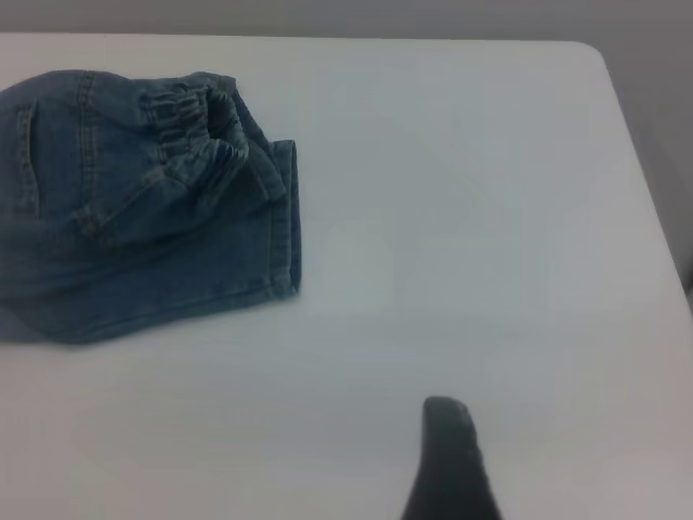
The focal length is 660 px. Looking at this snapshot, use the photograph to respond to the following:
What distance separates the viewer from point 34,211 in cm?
47.8

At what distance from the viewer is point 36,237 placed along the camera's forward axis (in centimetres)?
47.1

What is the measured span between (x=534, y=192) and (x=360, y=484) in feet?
0.955

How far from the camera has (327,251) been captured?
0.523m

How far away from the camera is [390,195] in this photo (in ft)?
1.836

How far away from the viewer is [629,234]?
1.752 feet

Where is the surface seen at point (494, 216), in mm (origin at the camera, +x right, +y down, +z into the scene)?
(128, -40, 546)

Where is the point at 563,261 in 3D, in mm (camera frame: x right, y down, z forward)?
(175, -2, 518)

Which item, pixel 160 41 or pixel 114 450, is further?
pixel 160 41

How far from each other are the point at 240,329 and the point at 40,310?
0.459 feet

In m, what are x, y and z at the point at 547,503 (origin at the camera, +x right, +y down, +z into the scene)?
(0.128, 0.147, 0.409)

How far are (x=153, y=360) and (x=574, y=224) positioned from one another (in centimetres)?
34.6

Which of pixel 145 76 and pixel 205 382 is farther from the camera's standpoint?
pixel 145 76

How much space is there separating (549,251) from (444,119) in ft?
0.562

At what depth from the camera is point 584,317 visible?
48.8 cm

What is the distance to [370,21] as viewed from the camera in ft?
2.454

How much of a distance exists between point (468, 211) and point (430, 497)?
47.4 centimetres

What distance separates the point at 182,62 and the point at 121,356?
339 mm

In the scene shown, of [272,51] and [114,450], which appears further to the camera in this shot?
[272,51]

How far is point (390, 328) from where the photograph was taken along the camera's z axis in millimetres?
481

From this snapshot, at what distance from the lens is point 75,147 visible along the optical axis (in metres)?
0.506
